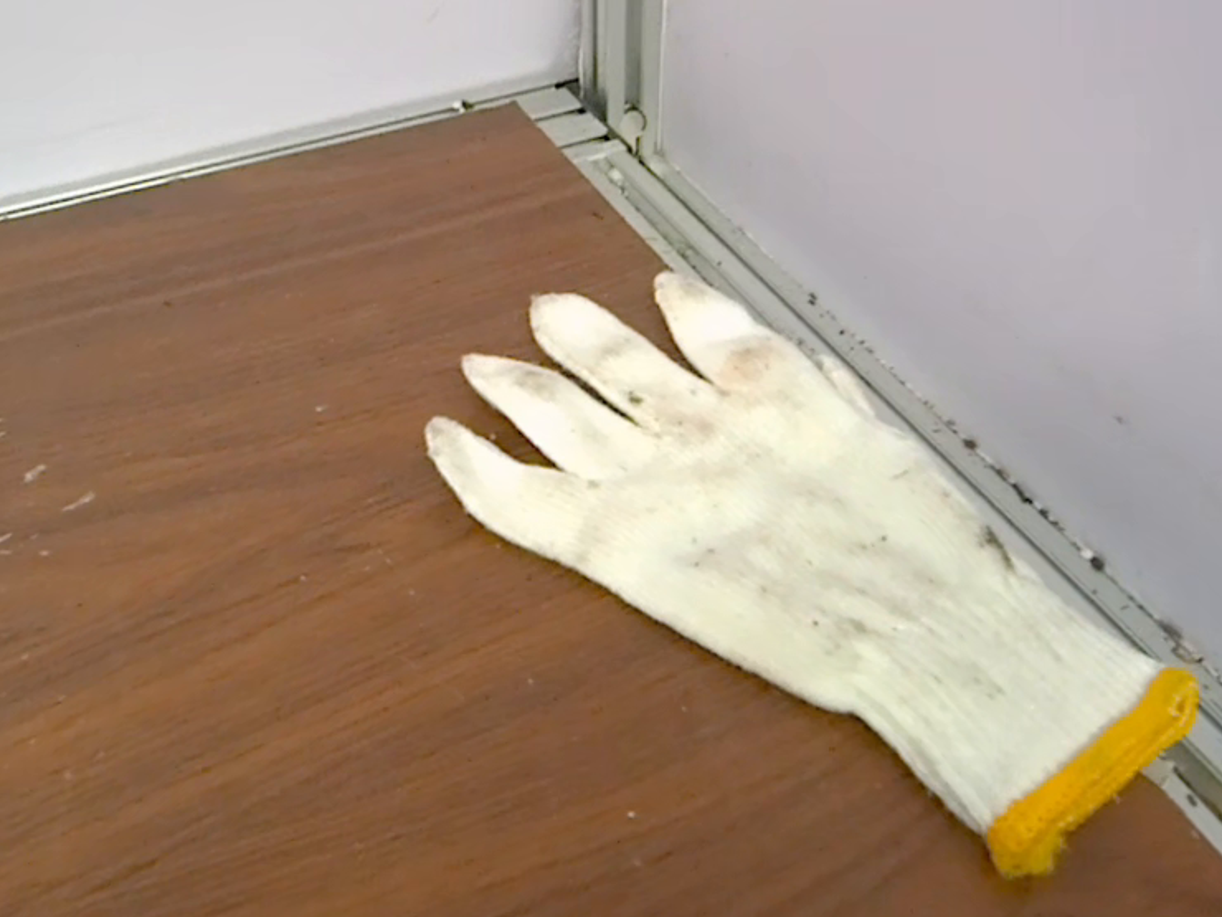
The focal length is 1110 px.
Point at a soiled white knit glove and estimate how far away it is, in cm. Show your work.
Location: (778, 529)
Edges: (541, 365), (1145, 769)
Span in the image = sqrt((1145 - 541)**2 + (769 - 365)**2) = 727 px
True span ~ 19.4 cm
Depth = focal length * true span / span in the image = 1110 * 19.4 / 727 = 29.6 cm
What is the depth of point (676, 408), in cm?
35.1
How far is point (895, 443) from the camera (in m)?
0.34
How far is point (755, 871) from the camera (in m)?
0.24
